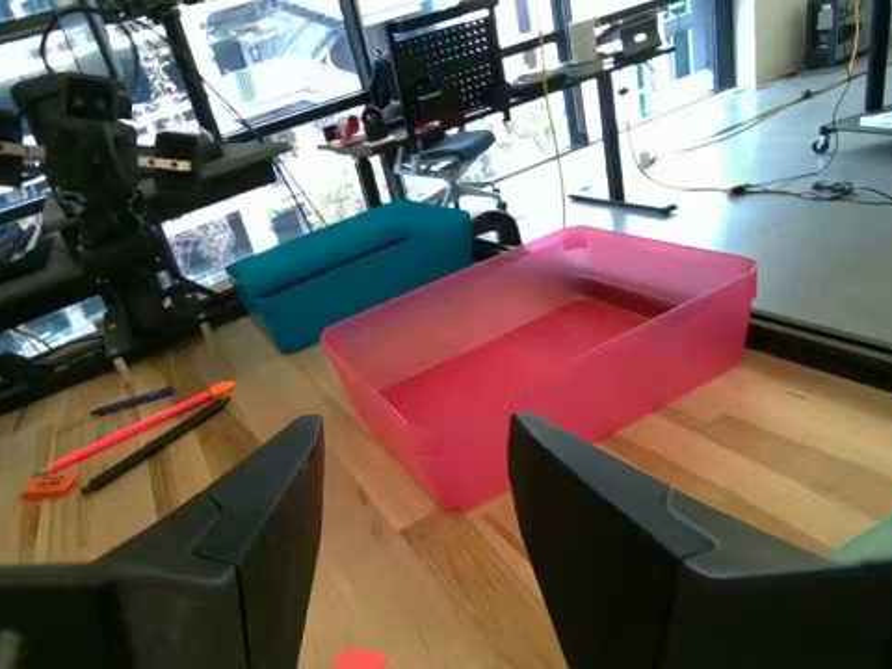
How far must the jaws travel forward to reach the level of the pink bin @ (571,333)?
0.380m

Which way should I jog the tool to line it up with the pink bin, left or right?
right

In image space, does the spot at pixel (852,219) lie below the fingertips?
no

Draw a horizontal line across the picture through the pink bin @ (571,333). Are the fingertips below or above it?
below

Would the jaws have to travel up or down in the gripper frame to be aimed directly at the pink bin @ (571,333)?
down

